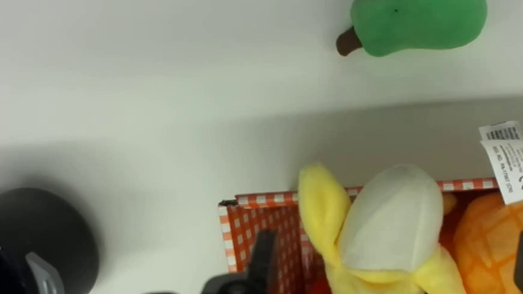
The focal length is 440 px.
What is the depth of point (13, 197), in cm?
34.7
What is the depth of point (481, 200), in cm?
25.8
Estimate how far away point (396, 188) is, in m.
0.21
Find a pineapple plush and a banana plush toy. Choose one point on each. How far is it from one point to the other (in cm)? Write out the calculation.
Pineapple plush: pixel (493, 221), depth ≈ 23.8 cm
Banana plush toy: pixel (373, 236), depth ≈ 21.1 cm
Gap across the image ≈ 6.9 cm
Depth gap = 23.8 - 21.1 = 2.7 cm
Total distance = √(gap across the image² + depth gap²) = √(6.9² + 2.7²) = 7.4 cm
